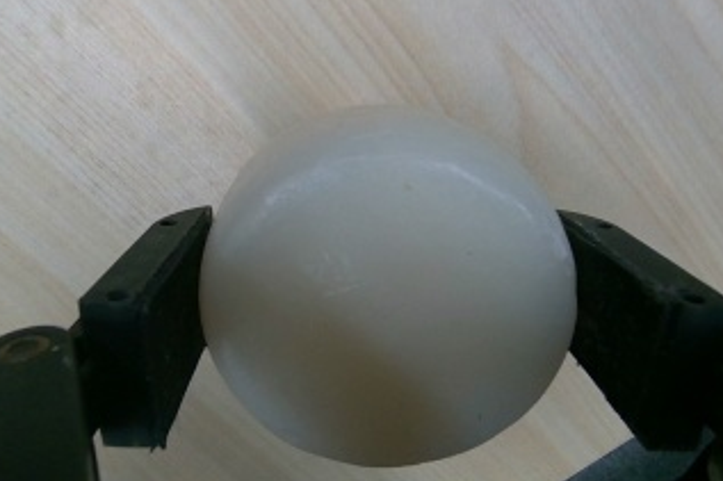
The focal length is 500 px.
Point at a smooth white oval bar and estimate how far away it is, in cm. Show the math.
Pixel: (388, 274)
Endpoints: (214, 230), (566, 348)
Apparent span = sqrt((566 - 214)^2 + (348 - 230)^2) = 371 px
Real span: about 5.8 cm
Distance from the camera = focal length * real span / apparent span = 500 * 5.8 / 371 = 7.8 cm
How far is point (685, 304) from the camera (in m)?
0.06
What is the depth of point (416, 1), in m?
0.14
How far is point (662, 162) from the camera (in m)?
0.15
